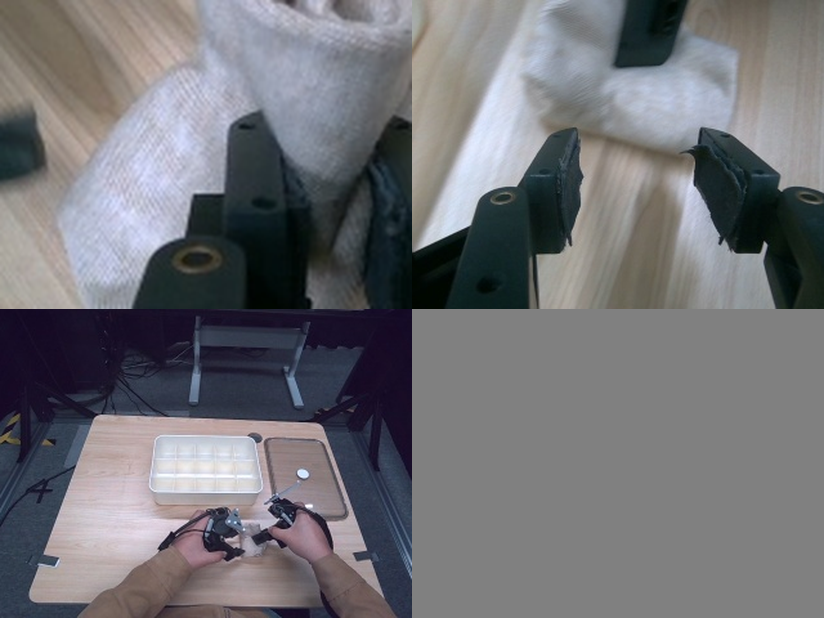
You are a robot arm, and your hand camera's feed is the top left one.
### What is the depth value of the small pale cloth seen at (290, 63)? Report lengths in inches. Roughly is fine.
3 inches

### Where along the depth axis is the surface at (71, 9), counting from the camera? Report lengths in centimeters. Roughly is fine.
15 centimeters

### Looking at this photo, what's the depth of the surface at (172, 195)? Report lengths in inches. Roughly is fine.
4 inches

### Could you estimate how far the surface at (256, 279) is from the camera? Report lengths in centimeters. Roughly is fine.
7 centimeters

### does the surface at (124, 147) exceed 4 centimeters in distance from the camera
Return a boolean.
true

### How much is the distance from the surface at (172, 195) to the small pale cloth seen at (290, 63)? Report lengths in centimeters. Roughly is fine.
3 centimeters

